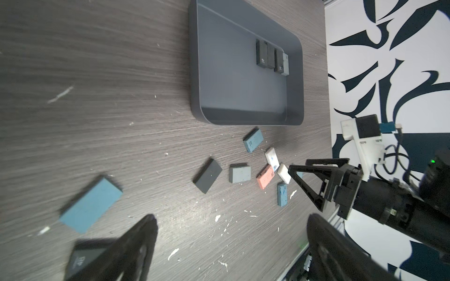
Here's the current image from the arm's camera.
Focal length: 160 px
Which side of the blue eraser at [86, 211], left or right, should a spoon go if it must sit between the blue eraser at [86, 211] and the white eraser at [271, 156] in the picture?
right
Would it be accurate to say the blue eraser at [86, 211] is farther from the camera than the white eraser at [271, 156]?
no
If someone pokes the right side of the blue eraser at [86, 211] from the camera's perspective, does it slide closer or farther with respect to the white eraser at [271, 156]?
farther
